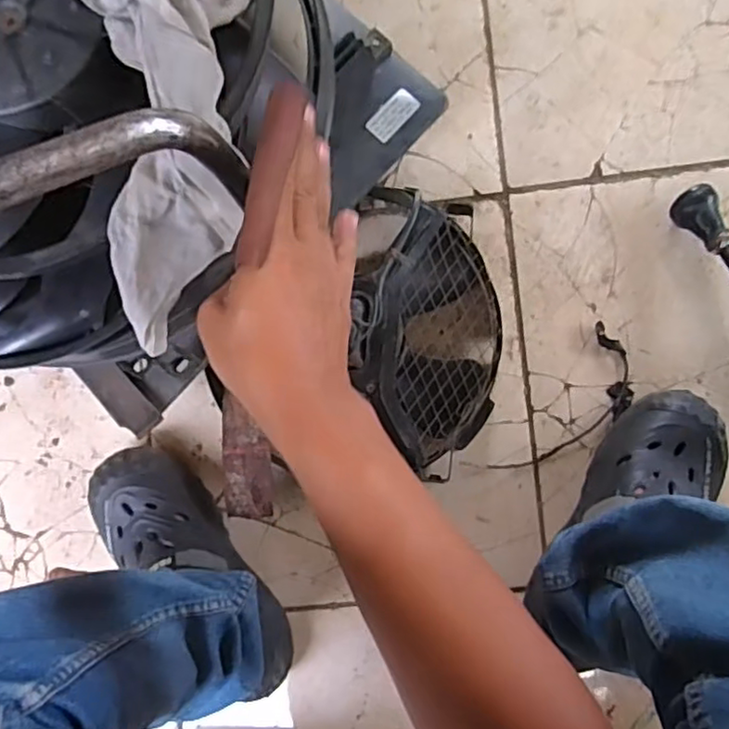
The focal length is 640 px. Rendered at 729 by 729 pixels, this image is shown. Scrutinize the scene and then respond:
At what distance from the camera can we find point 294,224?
1.102 feet

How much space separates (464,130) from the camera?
66.9 cm

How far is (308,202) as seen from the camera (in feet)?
1.146

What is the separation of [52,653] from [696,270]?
629 millimetres

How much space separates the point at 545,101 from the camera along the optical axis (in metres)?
0.654

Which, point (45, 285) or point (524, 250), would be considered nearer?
point (45, 285)

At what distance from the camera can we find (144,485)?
626mm

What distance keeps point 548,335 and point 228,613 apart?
400 millimetres

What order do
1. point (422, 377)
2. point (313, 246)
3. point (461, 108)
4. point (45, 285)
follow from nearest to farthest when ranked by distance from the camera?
point (313, 246), point (45, 285), point (422, 377), point (461, 108)

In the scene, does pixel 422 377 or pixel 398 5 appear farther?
pixel 398 5

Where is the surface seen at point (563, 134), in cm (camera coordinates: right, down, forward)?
(20.2, -22.3, 65.0)

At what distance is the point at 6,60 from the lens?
49.6 centimetres

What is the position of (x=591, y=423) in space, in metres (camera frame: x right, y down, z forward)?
(0.230, 0.063, 0.619)

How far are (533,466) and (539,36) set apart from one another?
1.400 ft

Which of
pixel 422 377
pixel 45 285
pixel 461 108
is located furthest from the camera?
pixel 461 108

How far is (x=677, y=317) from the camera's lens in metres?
0.619

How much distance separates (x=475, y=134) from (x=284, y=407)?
46.4 cm

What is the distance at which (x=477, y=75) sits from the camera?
670mm

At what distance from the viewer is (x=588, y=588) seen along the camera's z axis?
491mm

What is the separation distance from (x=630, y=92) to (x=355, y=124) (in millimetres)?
273

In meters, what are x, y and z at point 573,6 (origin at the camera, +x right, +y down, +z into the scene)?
(0.209, -0.343, 0.655)

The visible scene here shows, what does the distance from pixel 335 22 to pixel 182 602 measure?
521mm
